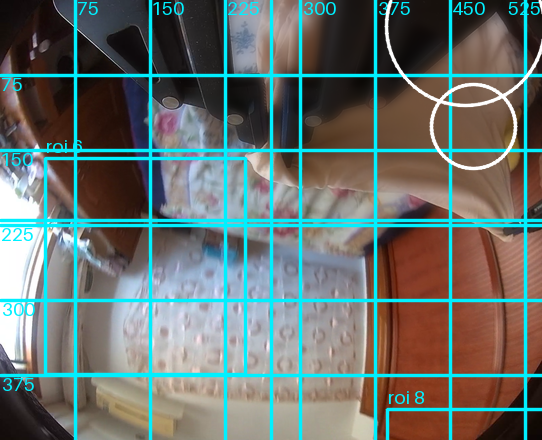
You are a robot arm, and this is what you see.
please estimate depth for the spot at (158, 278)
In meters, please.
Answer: 1.63 m
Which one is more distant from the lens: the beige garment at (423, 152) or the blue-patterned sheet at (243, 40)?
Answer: the blue-patterned sheet
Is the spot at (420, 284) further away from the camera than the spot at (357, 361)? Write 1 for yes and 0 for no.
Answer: 0
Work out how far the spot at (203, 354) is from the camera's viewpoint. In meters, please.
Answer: 1.43 m
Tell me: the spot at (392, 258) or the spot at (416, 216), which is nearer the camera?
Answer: the spot at (416, 216)
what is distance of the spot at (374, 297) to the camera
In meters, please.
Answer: 1.94 m
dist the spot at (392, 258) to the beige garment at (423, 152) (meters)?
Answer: 1.31 m
